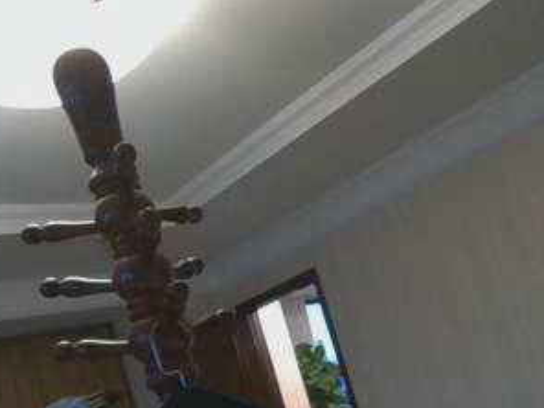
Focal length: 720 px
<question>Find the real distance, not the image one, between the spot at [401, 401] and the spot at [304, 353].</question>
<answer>~0.95 meters</answer>
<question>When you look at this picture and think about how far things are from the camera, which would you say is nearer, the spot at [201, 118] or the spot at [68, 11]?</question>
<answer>the spot at [68, 11]</answer>
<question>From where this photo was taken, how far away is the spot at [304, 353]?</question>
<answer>~5.17 meters</answer>
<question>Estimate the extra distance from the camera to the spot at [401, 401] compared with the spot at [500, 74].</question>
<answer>~0.76 meters</answer>
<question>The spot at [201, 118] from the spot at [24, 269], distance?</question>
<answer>~1.75 meters</answer>
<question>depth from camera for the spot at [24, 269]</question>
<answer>~4.51 meters</answer>
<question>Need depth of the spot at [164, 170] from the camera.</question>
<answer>~3.98 meters</answer>
